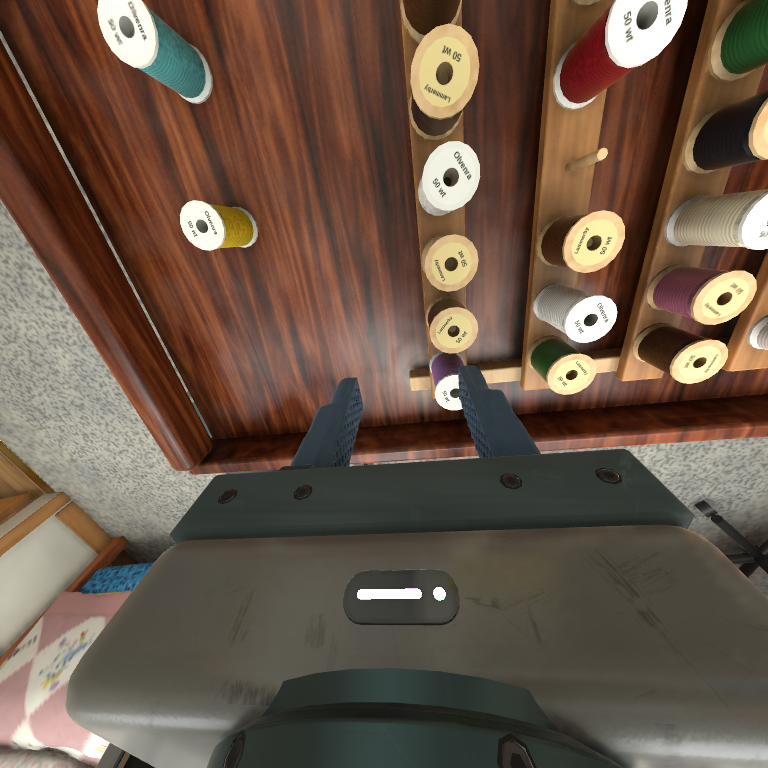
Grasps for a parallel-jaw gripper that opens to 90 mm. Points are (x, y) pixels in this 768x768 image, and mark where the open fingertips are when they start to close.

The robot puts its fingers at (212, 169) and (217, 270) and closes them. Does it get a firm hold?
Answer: Yes

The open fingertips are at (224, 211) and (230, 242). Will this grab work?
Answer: No

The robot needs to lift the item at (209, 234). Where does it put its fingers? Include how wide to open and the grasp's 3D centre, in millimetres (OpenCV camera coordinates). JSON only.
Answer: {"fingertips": [[219, 185], [234, 264]], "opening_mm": 52, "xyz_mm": [-117, -117, 214]}

